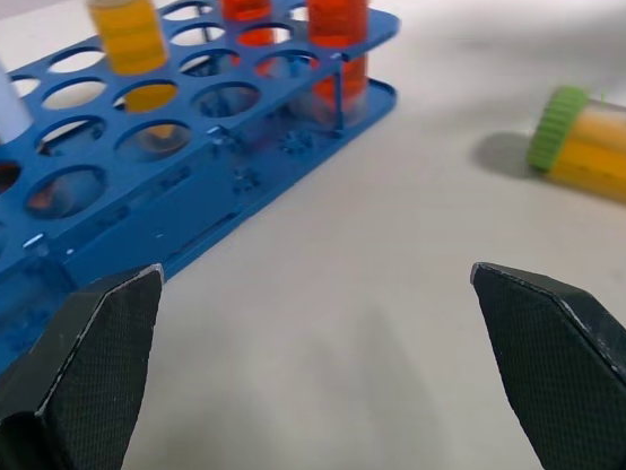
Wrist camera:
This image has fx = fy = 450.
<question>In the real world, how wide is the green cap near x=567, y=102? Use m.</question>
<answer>0.012 meters.</answer>
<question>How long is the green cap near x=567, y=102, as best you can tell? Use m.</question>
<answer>0.036 meters.</answer>
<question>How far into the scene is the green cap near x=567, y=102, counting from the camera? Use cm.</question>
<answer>18.3 centimeters.</answer>
